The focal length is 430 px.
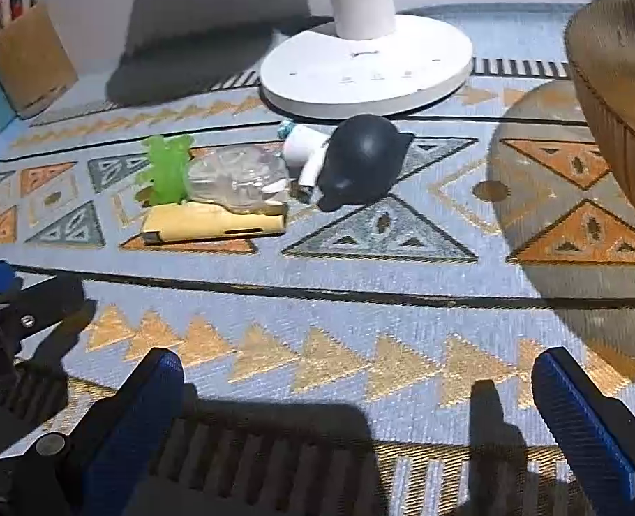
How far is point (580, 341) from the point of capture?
13.5 cm

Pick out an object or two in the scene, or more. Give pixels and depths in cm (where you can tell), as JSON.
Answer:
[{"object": "cork pen holder", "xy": [29, 60], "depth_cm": 38.2}, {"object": "white desk lamp", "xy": [364, 63], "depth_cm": 26.8}, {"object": "small white tube", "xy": [305, 147], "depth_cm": 20.9}, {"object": "yellow lighter-like bar", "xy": [214, 224], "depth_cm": 20.3}, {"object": "clear tape dispenser", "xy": [238, 175]}]

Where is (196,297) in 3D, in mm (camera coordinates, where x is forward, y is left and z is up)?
(189, 55, -18)

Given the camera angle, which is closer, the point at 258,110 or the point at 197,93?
the point at 258,110

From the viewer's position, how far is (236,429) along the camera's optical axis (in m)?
0.145

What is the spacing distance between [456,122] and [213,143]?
155mm

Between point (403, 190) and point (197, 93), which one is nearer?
point (403, 190)

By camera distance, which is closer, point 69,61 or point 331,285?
point 331,285

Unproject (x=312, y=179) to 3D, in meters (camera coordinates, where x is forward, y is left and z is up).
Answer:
(0.203, 0.003, 0.037)

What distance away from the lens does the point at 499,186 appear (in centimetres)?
19.4

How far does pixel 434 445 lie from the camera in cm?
12.7

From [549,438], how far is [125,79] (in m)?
0.474

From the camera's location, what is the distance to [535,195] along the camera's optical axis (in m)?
0.186

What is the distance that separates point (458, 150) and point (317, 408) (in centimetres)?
15.2

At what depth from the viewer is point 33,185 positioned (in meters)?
0.302

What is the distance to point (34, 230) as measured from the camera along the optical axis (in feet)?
0.844

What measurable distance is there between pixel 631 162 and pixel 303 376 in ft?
0.442

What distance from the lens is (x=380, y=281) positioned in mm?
174
